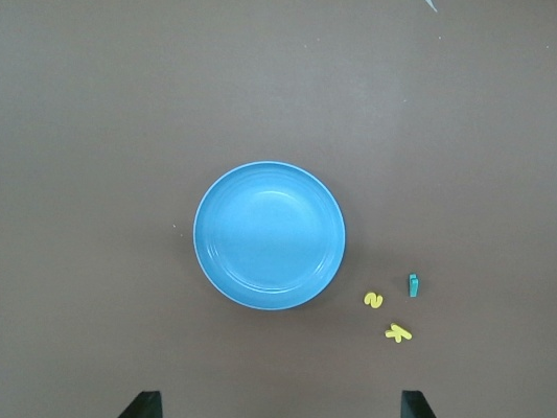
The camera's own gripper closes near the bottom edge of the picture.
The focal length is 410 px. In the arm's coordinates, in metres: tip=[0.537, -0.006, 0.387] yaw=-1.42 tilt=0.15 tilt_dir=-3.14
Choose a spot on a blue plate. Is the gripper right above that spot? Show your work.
Blue plate: at (270, 235)
Spot straight below the gripper: (307, 223)
Gap right in the image ≈ -0.051 m
Gap up in the image ≈ -0.016 m
Image right, in the arm's axes = (cos(yaw), sin(yaw)) = (cos(-1.42), sin(-1.42)) = (0.150, -0.989)
Image up, in the arm's axes = (-sin(yaw), cos(yaw)) = (0.989, 0.150)
Move = gap right * image right + gap up * image up = -0.051 * (0.150, -0.989) + (-0.016) * (0.989, 0.150) = (-0.023, 0.048) m
Goal = tip + move = (0.537, -0.006) + (-0.023, 0.048) = (0.514, 0.042) m
Distance to move = sqrt((-0.023)^2 + 0.048^2) = 0.053 m
Lined up (within 0.02 m)? 0.053 >= 0.02, so no
